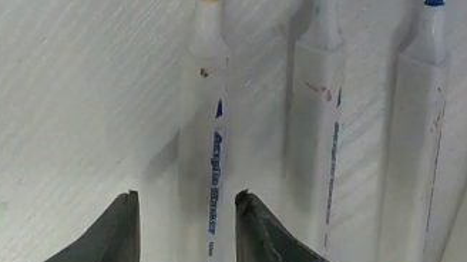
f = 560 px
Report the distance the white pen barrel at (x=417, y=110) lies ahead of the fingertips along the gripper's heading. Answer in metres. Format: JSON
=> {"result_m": 0.013}
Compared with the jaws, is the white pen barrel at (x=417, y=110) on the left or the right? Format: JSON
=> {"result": "right"}
